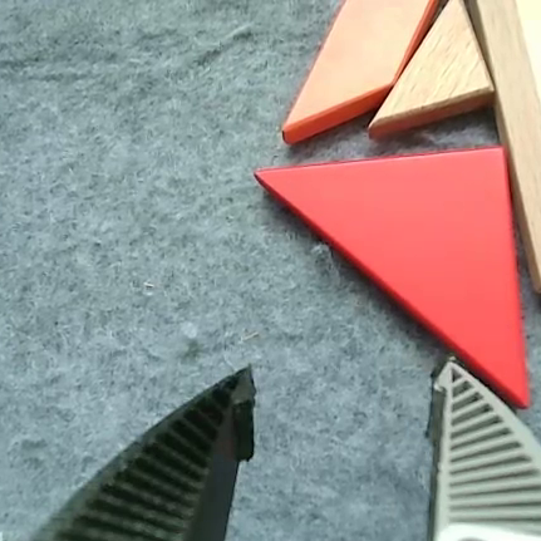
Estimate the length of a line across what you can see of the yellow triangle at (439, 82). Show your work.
Actual size ≈ 2.2 cm
Endpoints: (409, 63), (478, 107)
Apparent size = √((478 - 409)² + (107 - 63)²) = 82 px
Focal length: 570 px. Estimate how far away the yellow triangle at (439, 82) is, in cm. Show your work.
Distance from the camera = focal length × actual size / apparent size = 570 × 2.2 / 82 = 15.3 cm
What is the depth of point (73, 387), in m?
0.171
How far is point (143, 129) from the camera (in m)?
0.183
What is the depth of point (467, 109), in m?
0.157
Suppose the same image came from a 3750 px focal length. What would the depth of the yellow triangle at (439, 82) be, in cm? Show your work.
Distance from the camera = focal length × actual size / apparent size = 3750 × 2.2 / 82 = 100.6 cm
